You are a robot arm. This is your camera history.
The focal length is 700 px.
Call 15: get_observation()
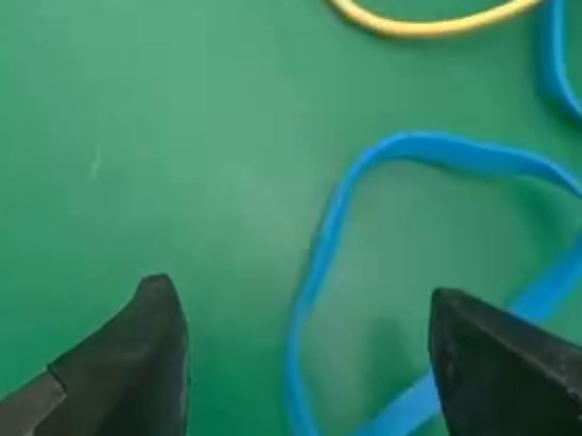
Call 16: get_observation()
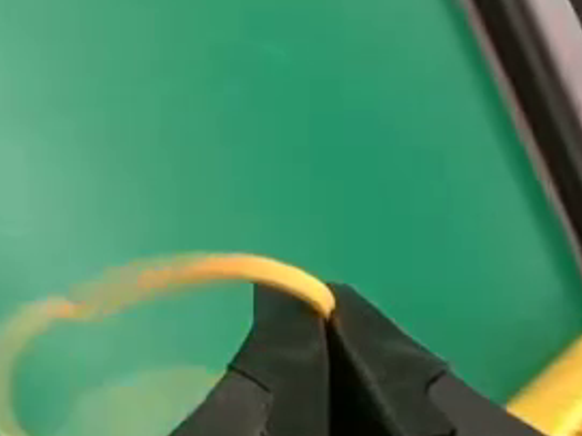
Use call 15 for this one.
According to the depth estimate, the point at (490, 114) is 0.145 m from the camera.
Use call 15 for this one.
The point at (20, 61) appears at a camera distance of 0.139 m.
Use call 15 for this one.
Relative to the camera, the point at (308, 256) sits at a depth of 0.136 m.
